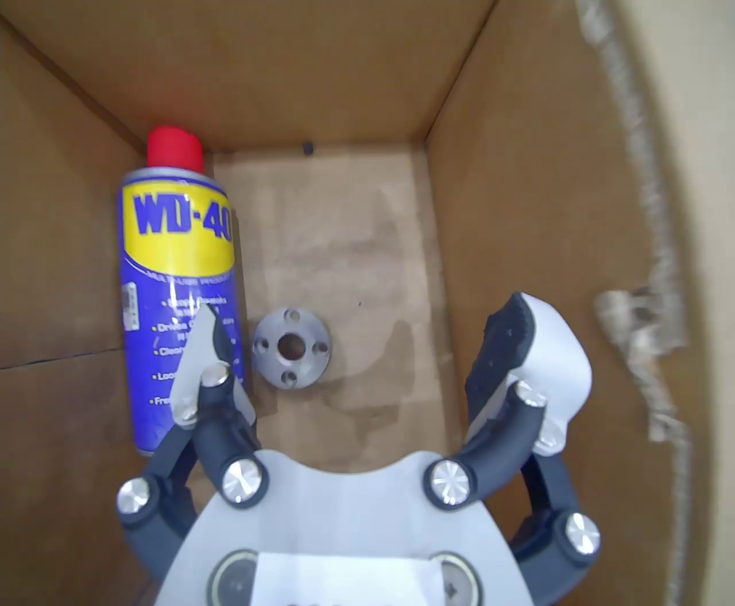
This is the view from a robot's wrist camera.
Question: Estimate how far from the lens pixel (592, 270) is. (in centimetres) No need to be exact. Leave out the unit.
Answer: 9

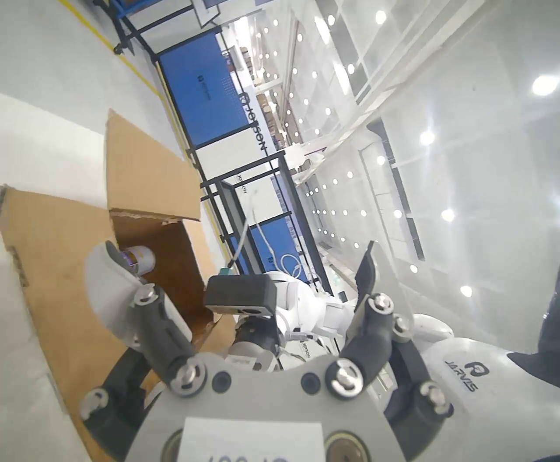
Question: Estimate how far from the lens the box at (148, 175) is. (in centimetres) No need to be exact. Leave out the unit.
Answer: 34

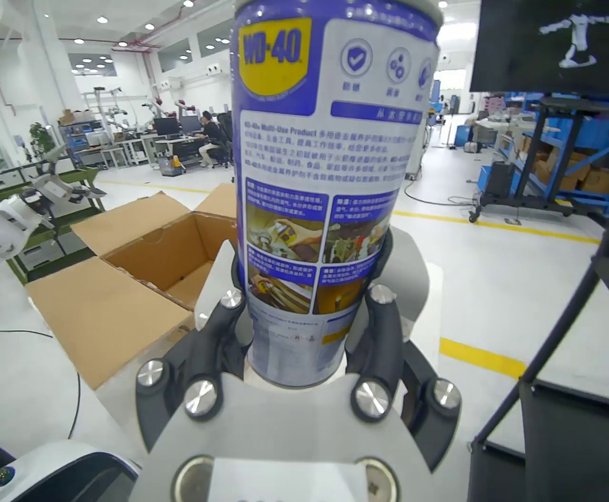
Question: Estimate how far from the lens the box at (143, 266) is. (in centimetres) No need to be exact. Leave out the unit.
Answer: 50

